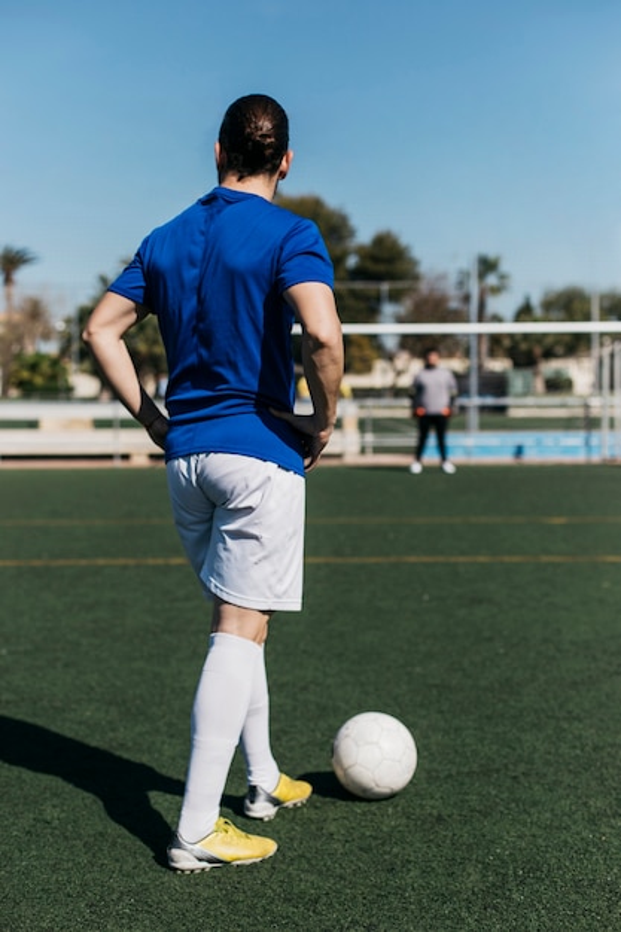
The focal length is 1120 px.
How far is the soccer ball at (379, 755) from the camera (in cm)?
361.5
